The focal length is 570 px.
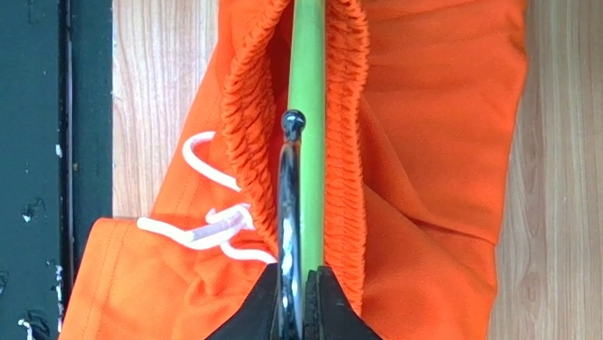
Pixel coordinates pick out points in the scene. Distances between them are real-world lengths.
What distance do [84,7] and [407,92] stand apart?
207 mm

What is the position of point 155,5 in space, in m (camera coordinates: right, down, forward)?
(-0.091, -0.101, 0.361)

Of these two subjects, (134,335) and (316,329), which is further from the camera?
(134,335)

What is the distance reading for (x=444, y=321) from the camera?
308 mm

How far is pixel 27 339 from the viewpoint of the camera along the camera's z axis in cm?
32.8

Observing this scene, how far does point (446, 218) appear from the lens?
336 millimetres

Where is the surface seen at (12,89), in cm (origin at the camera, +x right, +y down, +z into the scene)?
(-17.5, -4.8, 34.5)

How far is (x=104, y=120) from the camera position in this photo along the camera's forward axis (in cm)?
35.1

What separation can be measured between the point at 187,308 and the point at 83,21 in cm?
18.9

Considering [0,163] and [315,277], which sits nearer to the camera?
[315,277]

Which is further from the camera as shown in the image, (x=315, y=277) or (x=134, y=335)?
(x=134, y=335)

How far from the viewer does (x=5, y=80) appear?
13.58 inches

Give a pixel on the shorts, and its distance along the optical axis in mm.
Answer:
(426, 126), 353 mm

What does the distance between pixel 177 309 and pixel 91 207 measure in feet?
0.27

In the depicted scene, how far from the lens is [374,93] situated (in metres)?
0.35

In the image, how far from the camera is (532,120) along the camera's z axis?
371 mm

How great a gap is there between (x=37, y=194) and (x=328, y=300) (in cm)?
28.0

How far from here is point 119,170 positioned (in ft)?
1.14
